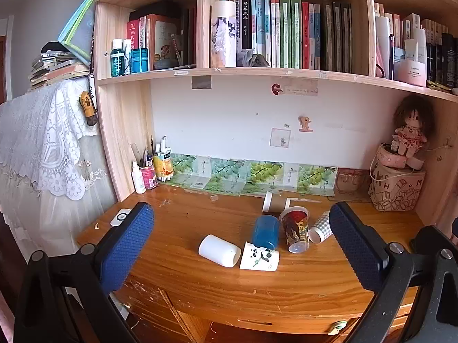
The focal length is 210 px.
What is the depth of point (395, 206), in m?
0.607
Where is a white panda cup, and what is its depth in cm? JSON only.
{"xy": [260, 257], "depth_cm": 43.3}
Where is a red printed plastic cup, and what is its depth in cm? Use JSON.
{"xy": [294, 229], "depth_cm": 51.3}
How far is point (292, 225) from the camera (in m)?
0.526
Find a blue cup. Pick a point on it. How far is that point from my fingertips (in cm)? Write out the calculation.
Where the fingertips would meet: pixel (239, 198), depth ≈ 13.1 cm
Blue cup: pixel (266, 232), depth ≈ 52.0 cm
Forward = object depth - fingertip depth = 52.0 - 13.1 = 38.9 cm
Right of the fingertips ≈ 7.2 cm
Down from the fingertips ≈ 20.0 cm
Straight-line distance = √(forward² + right² + down²) = √(38.9² + 7.2² + 20.0²) = 44.3 cm
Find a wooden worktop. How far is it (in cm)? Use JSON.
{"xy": [307, 284], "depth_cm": 39.9}
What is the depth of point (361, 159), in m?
0.736
